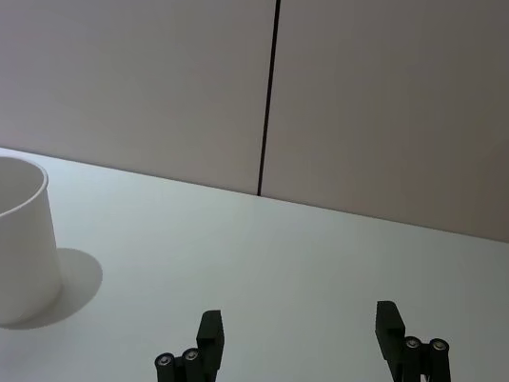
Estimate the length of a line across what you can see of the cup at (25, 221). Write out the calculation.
True span: about 13.3 cm
Endpoints: (25, 161), (25, 319)
Span in the image = 319 - 161 = 158 px
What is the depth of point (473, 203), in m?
0.433
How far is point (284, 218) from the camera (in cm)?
45.6
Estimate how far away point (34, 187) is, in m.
0.299
